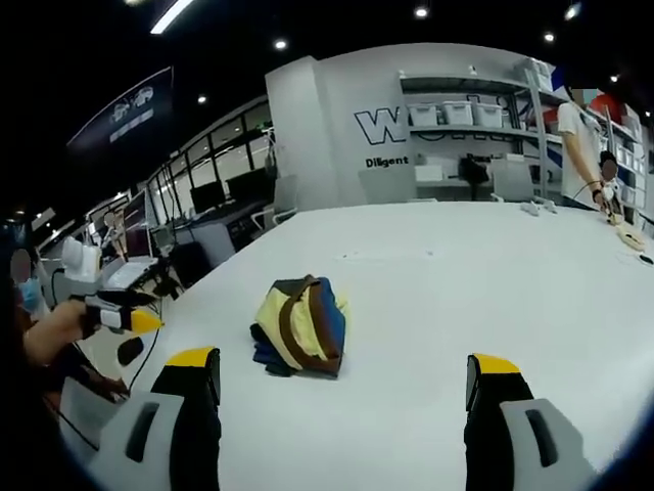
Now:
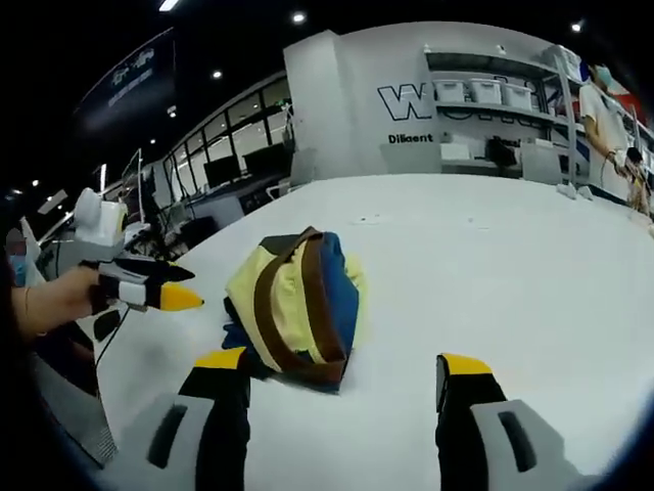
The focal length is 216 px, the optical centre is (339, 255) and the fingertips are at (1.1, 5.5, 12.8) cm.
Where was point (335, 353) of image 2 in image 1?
[333, 354]
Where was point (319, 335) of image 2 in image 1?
[323, 344]
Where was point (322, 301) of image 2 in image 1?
[324, 325]
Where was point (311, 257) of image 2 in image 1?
[314, 297]
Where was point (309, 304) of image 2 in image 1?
[315, 327]
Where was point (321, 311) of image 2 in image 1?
[323, 331]
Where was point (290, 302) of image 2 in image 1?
[303, 326]
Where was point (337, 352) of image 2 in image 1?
[335, 353]
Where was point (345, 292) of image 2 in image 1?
[337, 318]
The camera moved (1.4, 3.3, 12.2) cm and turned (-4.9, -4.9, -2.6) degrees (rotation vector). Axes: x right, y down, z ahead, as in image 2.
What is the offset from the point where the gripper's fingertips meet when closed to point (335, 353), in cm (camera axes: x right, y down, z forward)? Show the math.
In image 1: (333, 354)
Lens distortion: too large to triangulate
Depth ≈ 15.5 cm
Right of the camera ≈ -0.3 cm
Down from the camera ≈ 7.5 cm
Offset = (right, down, depth) - fingertips = (-0.3, 7.5, 15.5) - (1.1, 5.5, 12.8) = (-1.4, 2.0, 2.7) cm
Between the fingers? no
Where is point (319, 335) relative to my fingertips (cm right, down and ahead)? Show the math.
In image 1: (323, 344)
Lens distortion: small
Corrected for the turn = (323, 344) rotated by (4.9, 4.9, 2.6) degrees = (338, 322)
Parallax in x = 338 - 319 = 19 px
Pixels from centre = 338 - 339 = -1 px
Depth = (focal length × move right - pixels from centre × move ahead) / parallax = (216 × 1.4 - (-1) × 12.2) / 19 = (302.4 - (-12.2)) / 19 = 314.6 / 19 = 16.6 cm
Right of the camera ≈ -1.6 cm
Down from the camera ≈ 6.4 cm
Offset = (right, down, depth) - fingertips = (-1.6, 6.4, 16.6) - (1.1, 5.5, 12.8) = (-2.7, 0.9, 3.8) cm
Between the fingers? no
